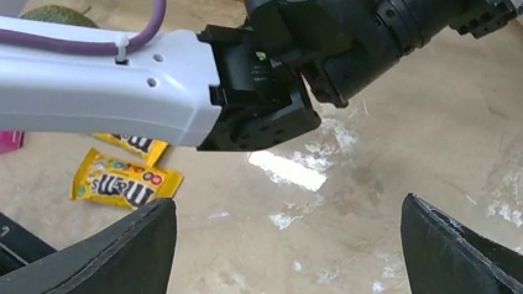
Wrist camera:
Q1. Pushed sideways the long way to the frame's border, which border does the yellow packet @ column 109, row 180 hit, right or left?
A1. right

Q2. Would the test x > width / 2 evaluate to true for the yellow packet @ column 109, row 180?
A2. no

